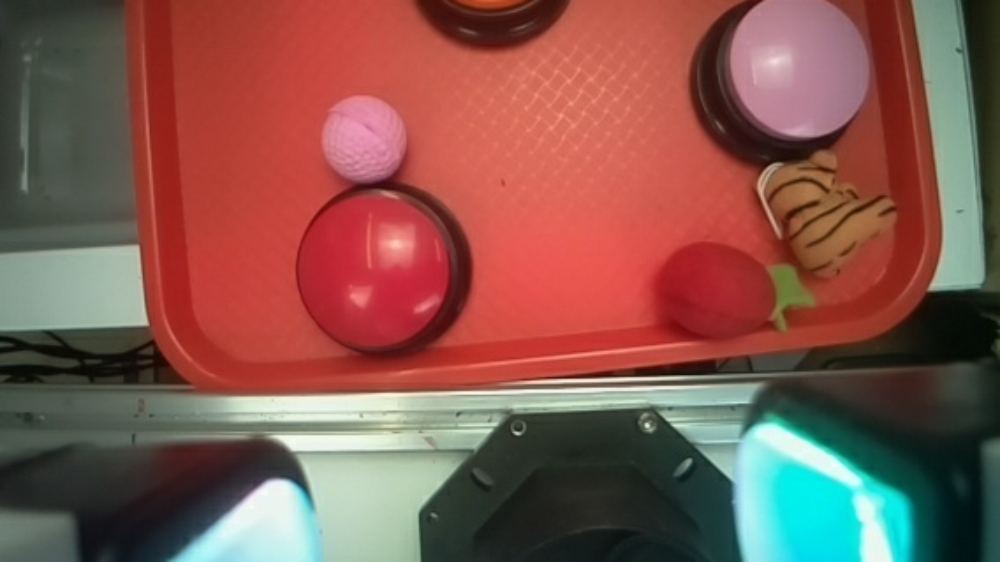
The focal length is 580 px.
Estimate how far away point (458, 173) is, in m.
0.296
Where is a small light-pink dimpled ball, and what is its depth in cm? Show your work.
Location: (363, 140)
Opposite edges: (364, 96), (364, 184)
Apparent size = 184 - 96 = 88 px
Real size ~ 4.1 cm
Depth = focal length * real size / apparent size = 580 * 4.1 / 88 = 27.0 cm
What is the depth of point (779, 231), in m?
0.292
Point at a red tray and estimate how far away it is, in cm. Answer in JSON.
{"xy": [599, 185], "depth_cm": 29.7}
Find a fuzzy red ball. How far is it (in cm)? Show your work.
Location: (715, 289)
Opposite edges: (655, 290), (775, 290)
Apparent size = 775 - 655 = 120 px
Real size ~ 5.7 cm
Depth = focal length * real size / apparent size = 580 * 5.7 / 120 = 27.6 cm
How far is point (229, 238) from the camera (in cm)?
29.2
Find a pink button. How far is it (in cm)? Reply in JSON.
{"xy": [793, 69], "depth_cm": 26.9}
